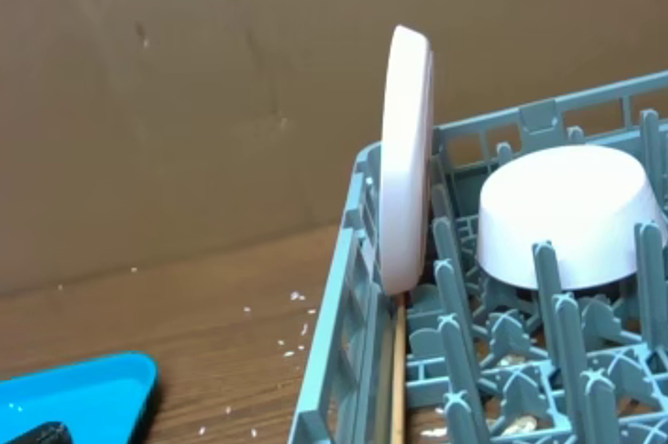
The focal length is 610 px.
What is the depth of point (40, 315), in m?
0.65
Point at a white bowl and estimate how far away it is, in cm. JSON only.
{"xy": [569, 197], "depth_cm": 34.6}
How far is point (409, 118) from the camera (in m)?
0.34
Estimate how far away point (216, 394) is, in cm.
43.3
